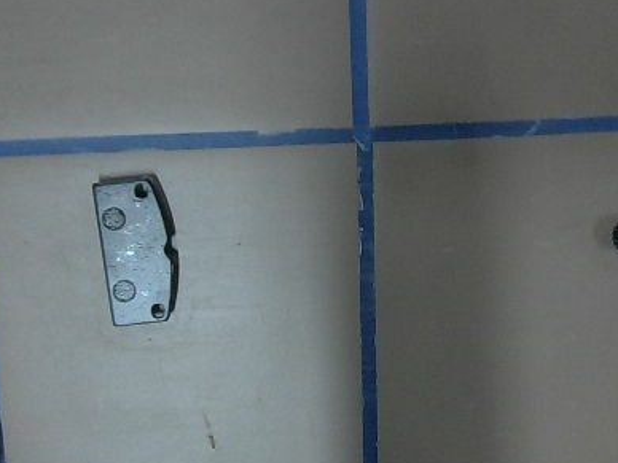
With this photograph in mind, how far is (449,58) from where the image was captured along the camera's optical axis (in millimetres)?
441

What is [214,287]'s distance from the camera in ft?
1.519

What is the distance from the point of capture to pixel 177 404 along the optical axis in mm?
476

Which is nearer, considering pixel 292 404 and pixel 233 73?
pixel 233 73

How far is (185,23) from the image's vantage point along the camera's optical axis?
1.426 ft

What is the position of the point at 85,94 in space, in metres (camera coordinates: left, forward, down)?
(0.132, 0.441, -0.081)

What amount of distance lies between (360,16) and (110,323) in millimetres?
243

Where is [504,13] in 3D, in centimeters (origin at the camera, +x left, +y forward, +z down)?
(-11.5, 43.7, -12.9)

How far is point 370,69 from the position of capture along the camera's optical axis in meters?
0.441

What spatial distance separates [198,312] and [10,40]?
0.640ft

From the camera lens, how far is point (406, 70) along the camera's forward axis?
0.441 m

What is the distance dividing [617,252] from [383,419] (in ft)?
0.603

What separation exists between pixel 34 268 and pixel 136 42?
15.2cm

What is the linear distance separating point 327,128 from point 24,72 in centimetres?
18.1

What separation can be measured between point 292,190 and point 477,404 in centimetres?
18.6

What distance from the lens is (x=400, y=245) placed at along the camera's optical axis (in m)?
0.460

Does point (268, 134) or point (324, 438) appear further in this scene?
point (324, 438)

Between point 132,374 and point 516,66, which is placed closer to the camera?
point 516,66

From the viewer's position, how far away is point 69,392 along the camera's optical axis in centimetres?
47.3

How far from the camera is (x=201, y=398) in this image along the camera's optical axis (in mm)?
476

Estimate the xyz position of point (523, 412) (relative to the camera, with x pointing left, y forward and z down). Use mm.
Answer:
(-141, 482, 120)
